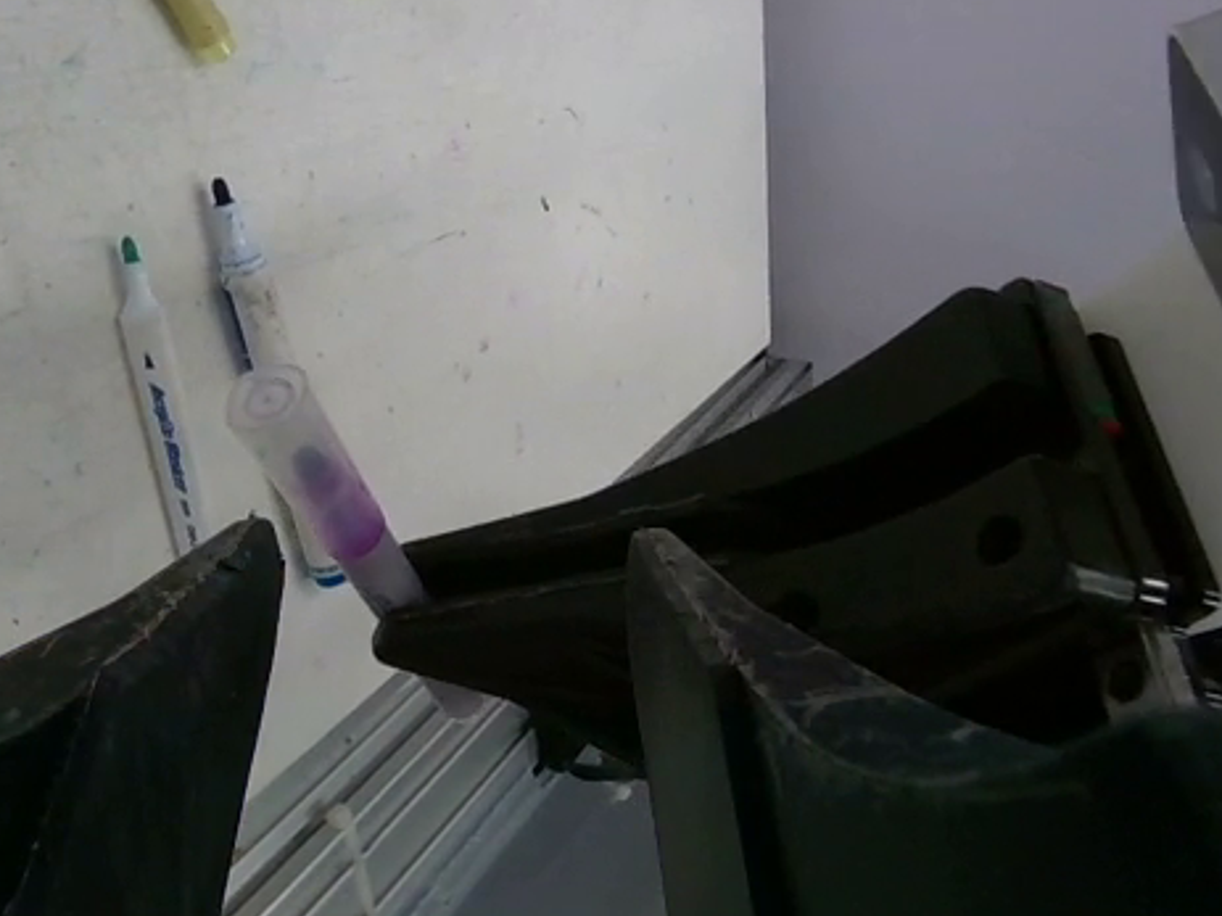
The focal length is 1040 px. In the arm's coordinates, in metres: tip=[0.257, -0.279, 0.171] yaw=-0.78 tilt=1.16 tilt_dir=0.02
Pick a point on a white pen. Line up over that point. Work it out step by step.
White pen: pixel (146, 336)
Going straight down, the gripper lands at: (287, 519)
Error right in the picture ≈ 0.069 m (measured parallel to the ground, though from here the point appears left of the landing spot)
Error up in the picture ≈ 0.020 m
Picture right, in the arm's axes = (cos(yaw), sin(yaw)) = (cos(-0.78), sin(-0.78)) = (0.711, -0.703)
Picture up, in the arm's axes = (-sin(yaw), cos(yaw)) = (0.703, 0.711)
Move = error right · picture right + error up · picture up = 0.069 · (0.711, -0.703) + 0.020 · (0.703, 0.711) = (0.063, -0.034) m
Target = tip + move = (0.257, -0.279) + (0.063, -0.034) = (0.320, -0.313) m
Distance to move = √(0.063² + (-0.034)²) = 0.072 m
Already lined up (within 0.02 m)? 0.072 ≥ 0.02, so no
